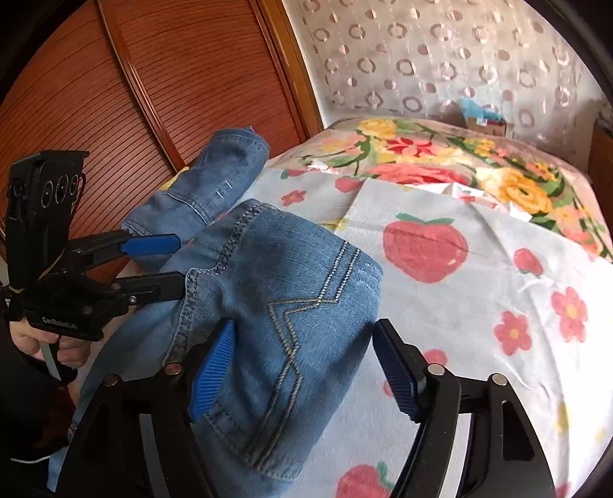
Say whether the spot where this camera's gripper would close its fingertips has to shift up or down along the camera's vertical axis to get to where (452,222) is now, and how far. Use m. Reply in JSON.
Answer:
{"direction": "up", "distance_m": 0.089}

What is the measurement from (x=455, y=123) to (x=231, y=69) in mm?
1598

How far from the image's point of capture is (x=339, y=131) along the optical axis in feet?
3.636

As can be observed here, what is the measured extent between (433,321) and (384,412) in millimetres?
97

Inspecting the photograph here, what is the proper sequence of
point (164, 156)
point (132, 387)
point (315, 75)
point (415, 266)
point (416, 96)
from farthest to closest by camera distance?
point (315, 75), point (416, 96), point (164, 156), point (415, 266), point (132, 387)

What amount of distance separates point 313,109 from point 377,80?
2.215 feet

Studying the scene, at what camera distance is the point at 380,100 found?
157.7 cm

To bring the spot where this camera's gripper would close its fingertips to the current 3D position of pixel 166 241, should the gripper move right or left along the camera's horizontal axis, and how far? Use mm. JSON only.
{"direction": "left", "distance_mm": 133}

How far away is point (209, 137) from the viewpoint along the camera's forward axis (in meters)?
0.797

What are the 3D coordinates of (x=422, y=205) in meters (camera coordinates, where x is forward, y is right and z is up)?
(0.283, 0.156, 0.078)

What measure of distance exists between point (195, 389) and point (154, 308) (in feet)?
0.312

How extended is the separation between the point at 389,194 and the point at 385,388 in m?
0.250

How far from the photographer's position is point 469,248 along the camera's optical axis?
0.225m

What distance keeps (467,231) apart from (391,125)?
108.8 cm

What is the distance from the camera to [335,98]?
179.1 cm

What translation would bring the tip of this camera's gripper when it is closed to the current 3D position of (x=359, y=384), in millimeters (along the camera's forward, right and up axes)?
(28, 40, -51)

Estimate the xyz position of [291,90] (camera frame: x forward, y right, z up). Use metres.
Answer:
(1.008, -0.064, 0.902)

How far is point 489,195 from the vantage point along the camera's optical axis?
57.7 cm

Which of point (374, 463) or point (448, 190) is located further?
point (448, 190)

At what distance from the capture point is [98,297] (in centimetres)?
11.3

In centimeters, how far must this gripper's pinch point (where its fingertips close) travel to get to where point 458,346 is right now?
14.4

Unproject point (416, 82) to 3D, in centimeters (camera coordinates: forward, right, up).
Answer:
(126.6, 85.0, 137.1)

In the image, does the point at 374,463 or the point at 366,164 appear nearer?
the point at 374,463

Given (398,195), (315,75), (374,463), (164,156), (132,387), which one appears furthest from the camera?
(315,75)

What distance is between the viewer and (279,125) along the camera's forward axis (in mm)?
1048

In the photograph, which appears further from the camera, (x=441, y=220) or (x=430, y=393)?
(x=441, y=220)

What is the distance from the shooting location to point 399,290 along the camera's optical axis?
223 mm
